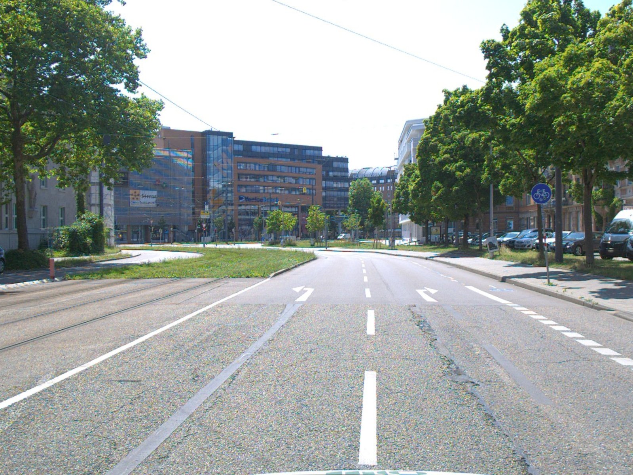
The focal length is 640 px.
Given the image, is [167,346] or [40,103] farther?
[40,103]

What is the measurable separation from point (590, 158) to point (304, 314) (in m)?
12.7

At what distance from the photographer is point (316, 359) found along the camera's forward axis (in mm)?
7809

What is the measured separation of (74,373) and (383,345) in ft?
12.8

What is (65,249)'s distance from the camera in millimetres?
50915

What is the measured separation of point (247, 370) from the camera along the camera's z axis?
7149mm

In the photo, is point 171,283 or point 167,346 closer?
point 167,346

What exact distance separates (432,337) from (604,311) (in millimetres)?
5694

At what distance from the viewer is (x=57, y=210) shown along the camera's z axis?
5751 cm

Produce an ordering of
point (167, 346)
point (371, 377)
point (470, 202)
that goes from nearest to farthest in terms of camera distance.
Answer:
point (371, 377)
point (167, 346)
point (470, 202)

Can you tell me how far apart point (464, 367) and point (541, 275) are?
654 inches

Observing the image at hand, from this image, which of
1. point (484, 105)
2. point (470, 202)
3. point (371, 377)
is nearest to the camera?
point (371, 377)

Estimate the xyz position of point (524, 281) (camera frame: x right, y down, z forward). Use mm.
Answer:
(6783, 1372, 20610)

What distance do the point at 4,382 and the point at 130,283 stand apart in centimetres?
1430

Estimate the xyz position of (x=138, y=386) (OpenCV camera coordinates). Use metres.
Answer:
(-1.77, 1.42, 6.45)

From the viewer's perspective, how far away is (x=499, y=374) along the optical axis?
6818 millimetres

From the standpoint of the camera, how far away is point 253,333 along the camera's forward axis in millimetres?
9876

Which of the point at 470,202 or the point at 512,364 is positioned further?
the point at 470,202

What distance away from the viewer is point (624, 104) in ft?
52.5

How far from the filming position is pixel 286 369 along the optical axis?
718 cm

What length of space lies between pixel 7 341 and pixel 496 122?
69.5 feet

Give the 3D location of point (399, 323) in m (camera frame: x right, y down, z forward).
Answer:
(1.43, 1.41, 10.89)

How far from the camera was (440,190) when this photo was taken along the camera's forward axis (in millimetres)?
47169
